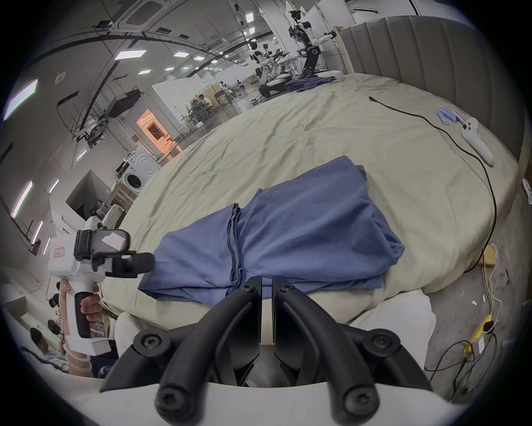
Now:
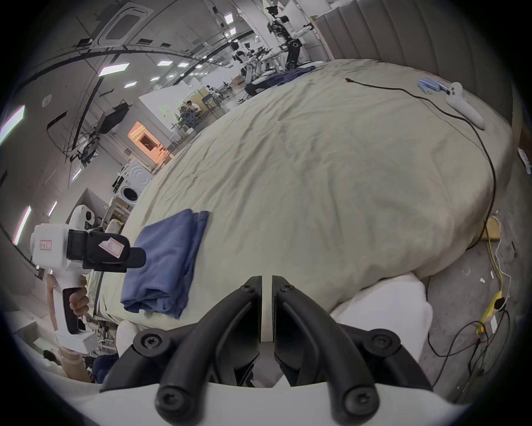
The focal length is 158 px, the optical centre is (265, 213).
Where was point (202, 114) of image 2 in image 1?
[213, 109]
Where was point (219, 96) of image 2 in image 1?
[232, 93]
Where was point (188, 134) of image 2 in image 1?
[197, 127]
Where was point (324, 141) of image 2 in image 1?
[353, 161]
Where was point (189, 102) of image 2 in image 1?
[202, 96]
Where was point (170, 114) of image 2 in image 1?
[181, 106]
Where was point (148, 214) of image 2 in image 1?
[157, 206]
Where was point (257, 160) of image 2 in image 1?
[285, 169]
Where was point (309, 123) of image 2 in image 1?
[336, 139]
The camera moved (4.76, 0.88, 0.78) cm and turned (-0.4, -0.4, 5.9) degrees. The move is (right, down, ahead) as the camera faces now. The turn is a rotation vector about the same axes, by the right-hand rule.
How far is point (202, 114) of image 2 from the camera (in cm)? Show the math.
Same point in image 1: (213, 109)
Lens distortion: too large to triangulate
Depth ~ 556.7 cm
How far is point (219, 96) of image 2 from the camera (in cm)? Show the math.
Same point in image 1: (232, 93)
Lens distortion: too large to triangulate
Depth ~ 526.8 cm
